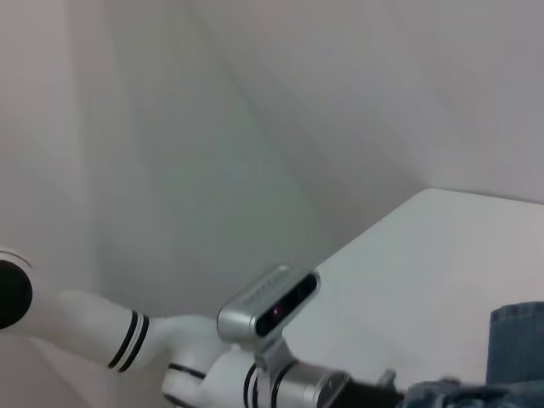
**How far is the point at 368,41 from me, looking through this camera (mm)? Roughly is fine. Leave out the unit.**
793

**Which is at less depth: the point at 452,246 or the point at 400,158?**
point at 452,246

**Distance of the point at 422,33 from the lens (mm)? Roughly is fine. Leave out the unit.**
690

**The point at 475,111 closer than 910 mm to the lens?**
Yep

